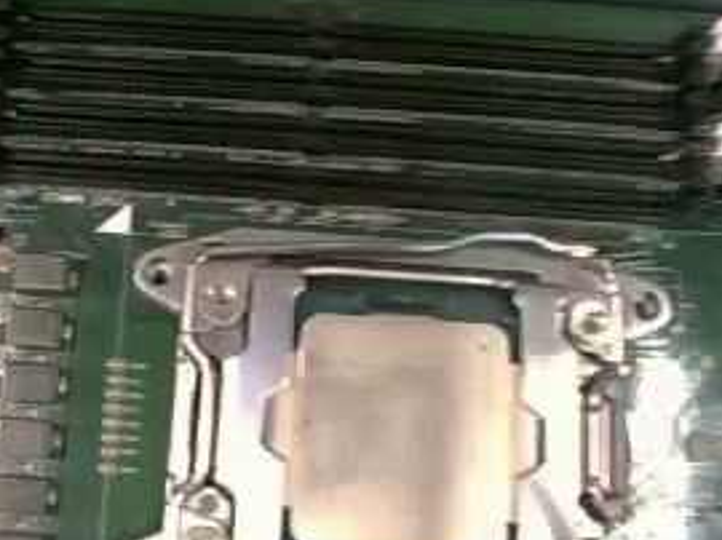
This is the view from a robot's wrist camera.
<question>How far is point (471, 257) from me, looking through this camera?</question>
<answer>208 mm</answer>
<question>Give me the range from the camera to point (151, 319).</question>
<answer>199 mm</answer>
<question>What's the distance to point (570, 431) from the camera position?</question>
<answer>199 mm</answer>
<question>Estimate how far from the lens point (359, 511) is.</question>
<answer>190 mm</answer>
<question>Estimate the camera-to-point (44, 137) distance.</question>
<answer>204 mm</answer>
